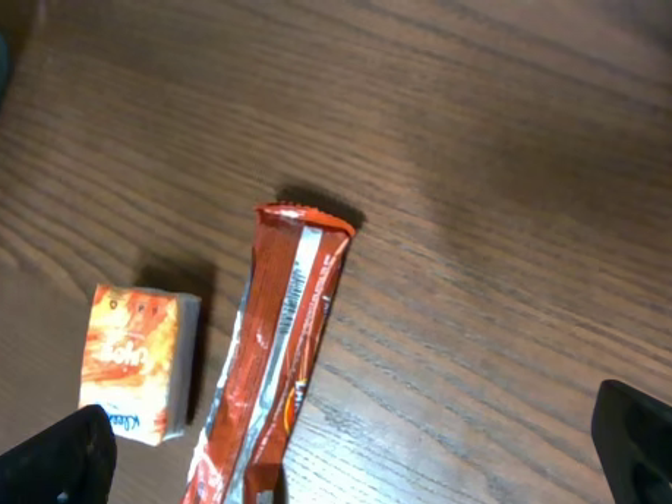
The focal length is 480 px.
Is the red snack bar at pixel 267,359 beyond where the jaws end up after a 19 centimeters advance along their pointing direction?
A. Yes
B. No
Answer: B
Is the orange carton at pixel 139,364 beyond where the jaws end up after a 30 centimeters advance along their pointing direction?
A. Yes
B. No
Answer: B
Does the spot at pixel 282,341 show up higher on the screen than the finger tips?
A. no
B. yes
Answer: B
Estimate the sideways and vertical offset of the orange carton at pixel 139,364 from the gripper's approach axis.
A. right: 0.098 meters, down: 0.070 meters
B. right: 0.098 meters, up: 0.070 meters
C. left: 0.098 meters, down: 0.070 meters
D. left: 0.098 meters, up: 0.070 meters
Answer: C
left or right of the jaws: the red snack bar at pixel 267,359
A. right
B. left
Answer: B
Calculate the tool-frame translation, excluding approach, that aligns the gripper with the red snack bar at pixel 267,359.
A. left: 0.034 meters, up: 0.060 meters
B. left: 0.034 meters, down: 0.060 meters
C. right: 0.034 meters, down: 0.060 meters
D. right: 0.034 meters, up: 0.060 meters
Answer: B
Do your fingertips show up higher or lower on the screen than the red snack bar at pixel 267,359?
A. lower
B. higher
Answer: A
